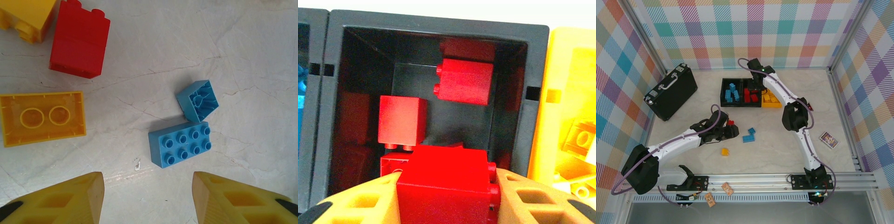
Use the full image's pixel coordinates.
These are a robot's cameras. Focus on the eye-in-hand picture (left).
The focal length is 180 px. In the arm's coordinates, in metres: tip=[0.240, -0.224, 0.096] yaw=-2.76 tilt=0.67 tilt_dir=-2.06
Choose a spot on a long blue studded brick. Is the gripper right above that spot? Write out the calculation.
Long blue studded brick: pixel (181, 143)
Where the gripper would land: (101, 149)
Offset right in the picture: about 0.073 m
Offset up in the picture: about 0.001 m
Picture right, in the arm's axes = (cos(yaw), sin(yaw)) = (cos(-2.76), sin(-2.76)) = (-0.928, -0.372)
Picture up, in the arm's axes = (-sin(yaw), cos(yaw)) = (0.372, -0.928)
Move = offset right * picture right + offset up * picture up = 0.073 * (-0.928, -0.372) + 0.001 * (0.372, -0.928) = (-0.067, -0.028) m
New position = tip + move = (0.240, -0.224) + (-0.067, -0.028) = (0.173, -0.252) m
Length of the move = sqrt((-0.067)^2 + (-0.028)^2) = 0.073 m
Lined up (within 0.02 m)? 0.073 >= 0.02, so no
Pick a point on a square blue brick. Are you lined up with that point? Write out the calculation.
Square blue brick: pixel (201, 100)
Where the gripper would land: (101, 149)
Offset right in the picture: about 0.102 m
Offset up in the picture: about 0.043 m
Picture right, in the arm's axes = (cos(yaw), sin(yaw)) = (cos(-2.76), sin(-2.76)) = (-0.928, -0.372)
Picture up, in the arm's axes = (-sin(yaw), cos(yaw)) = (0.372, -0.928)
Move = offset right * picture right + offset up * picture up = 0.102 * (-0.928, -0.372) + 0.043 * (0.372, -0.928) = (-0.079, -0.078) m
New position = tip + move = (0.240, -0.224) + (-0.079, -0.078) = (0.161, -0.302) m
Length of the move = sqrt((-0.079)^2 + (-0.078)^2) = 0.111 m
Lined up (within 0.02 m)? 0.111 >= 0.02, so no
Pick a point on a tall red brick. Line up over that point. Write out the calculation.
Tall red brick: pixel (80, 39)
Where the gripper would land: (101, 149)
Offset right in the picture: about -0.023 m
Offset up in the picture: about 0.080 m
Picture right, in the arm's axes = (cos(yaw), sin(yaw)) = (cos(-2.76), sin(-2.76)) = (-0.928, -0.372)
Picture up, in the arm's axes = (-sin(yaw), cos(yaw)) = (0.372, -0.928)
Move = offset right * picture right + offset up * picture up = -0.023 * (-0.928, -0.372) + 0.080 * (0.372, -0.928) = (0.051, -0.066) m
New position = tip + move = (0.240, -0.224) + (0.051, -0.066) = (0.291, -0.290) m
Length of the move = sqrt(0.051^2 + (-0.066)^2) = 0.083 m
Already lined up (within 0.02 m)? 0.083 >= 0.02, so no
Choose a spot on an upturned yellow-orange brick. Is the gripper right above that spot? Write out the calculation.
Upturned yellow-orange brick: pixel (42, 117)
Where the gripper would land: (101, 149)
Offset right in the picture: about -0.045 m
Offset up in the picture: about 0.031 m
Picture right, in the arm's axes = (cos(yaw), sin(yaw)) = (cos(-2.76), sin(-2.76)) = (-0.928, -0.372)
Picture up, in the arm's axes = (-sin(yaw), cos(yaw)) = (0.372, -0.928)
Move = offset right * picture right + offset up * picture up = -0.045 * (-0.928, -0.372) + 0.031 * (0.372, -0.928) = (0.053, -0.012) m
New position = tip + move = (0.240, -0.224) + (0.053, -0.012) = (0.293, -0.236) m
Length of the move = sqrt(0.053^2 + (-0.012)^2) = 0.054 m
Lined up (within 0.02 m)? 0.054 >= 0.02, so no
